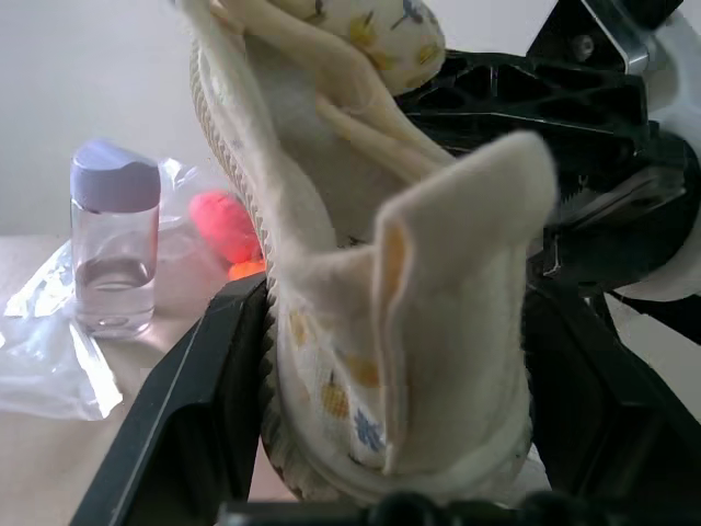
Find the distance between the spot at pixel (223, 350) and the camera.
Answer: 65 millimetres
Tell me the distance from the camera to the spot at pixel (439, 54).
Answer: 81 millimetres
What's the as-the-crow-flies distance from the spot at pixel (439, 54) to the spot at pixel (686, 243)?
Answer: 88 millimetres
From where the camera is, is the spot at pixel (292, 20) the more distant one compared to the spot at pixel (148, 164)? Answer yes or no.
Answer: No
